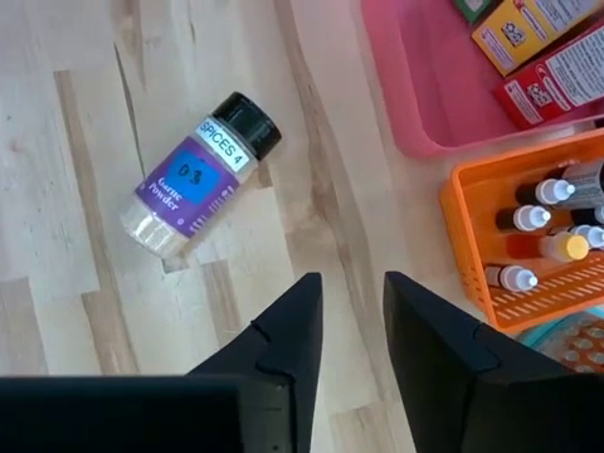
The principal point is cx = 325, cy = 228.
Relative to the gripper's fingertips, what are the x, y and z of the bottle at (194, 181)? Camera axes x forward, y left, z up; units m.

(0.138, 0.088, 0.045)

